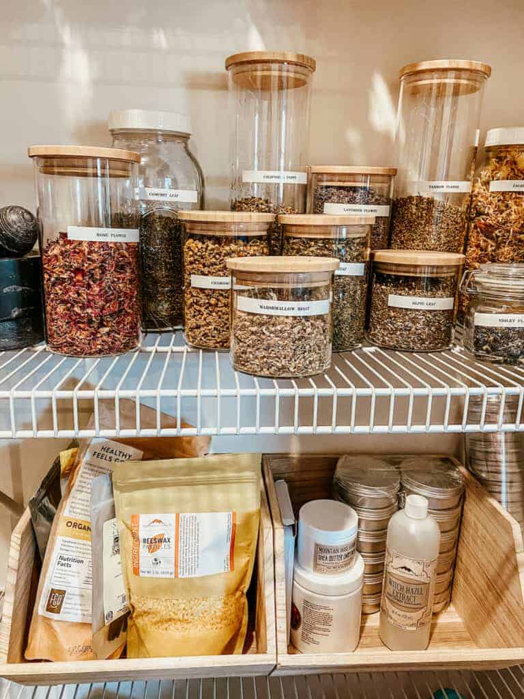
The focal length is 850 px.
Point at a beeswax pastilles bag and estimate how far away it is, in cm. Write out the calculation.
Pixel: (187, 551)
Endpoints: (181, 655), (193, 459)
Span in the image = sqrt((193 - 181)**2 + (655 - 459)**2) = 196 px
True span ~ 20.6 cm
Distance = focal length * true span / span in the image = 850 * 20.6 / 196 = 89.3 cm
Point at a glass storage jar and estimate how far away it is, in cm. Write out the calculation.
Pixel: (161, 205)
Endpoints: (156, 113), (167, 329)
Span in the image = sqrt((167 - 156)**2 + (329 - 113)**2) = 216 px
True span ~ 23.5 cm
Distance = focal length * true span / span in the image = 850 * 23.5 / 216 = 92.5 cm
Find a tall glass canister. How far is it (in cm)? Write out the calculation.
Pixel: (89, 248)
Endpoints: (79, 145), (95, 355)
Span in the image = sqrt((95 - 79)**2 + (355 - 145)**2) = 211 px
True span ~ 21.1 cm
Distance = focal length * true span / span in the image = 850 * 21.1 / 211 = 85.0 cm
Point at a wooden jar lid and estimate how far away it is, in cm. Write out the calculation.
Pixel: (283, 265)
Endpoints: (226, 263), (339, 265)
Span in the image = sqrt((339 - 226)**2 + (265 - 263)**2) = 113 px
True span ~ 10.6 cm
Distance = focal length * true span / span in the image = 850 * 10.6 / 113 = 79.7 cm
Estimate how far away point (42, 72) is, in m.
0.960
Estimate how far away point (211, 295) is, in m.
0.873
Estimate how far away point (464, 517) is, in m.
0.994
